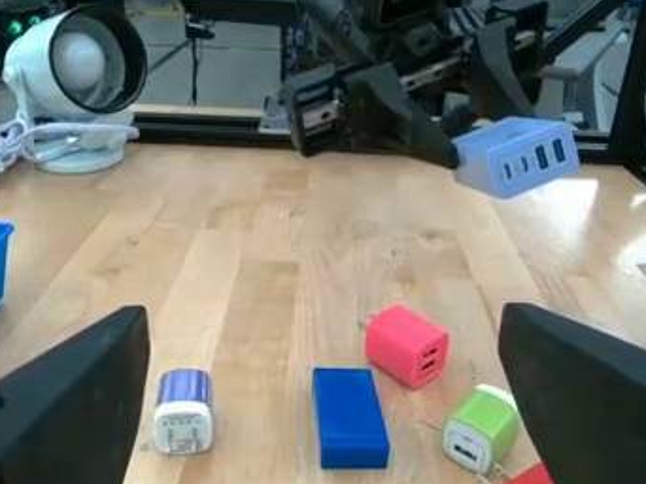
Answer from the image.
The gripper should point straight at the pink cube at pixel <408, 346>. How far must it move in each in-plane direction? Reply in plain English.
You'd go 0.074 metres to the right and 0.139 metres down.
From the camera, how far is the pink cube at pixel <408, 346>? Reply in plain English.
About 0.361 metres from the camera.
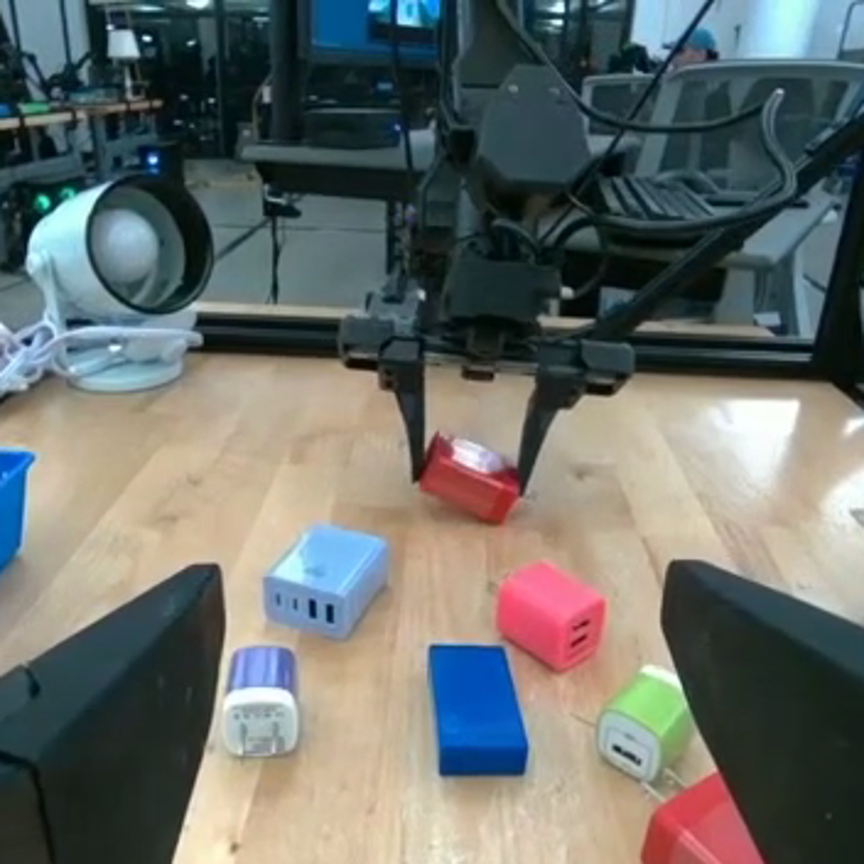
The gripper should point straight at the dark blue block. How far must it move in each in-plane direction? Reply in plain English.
You'd go 0.034 metres to the right and 0.155 metres down.
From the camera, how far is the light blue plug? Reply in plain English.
About 0.386 metres from the camera.
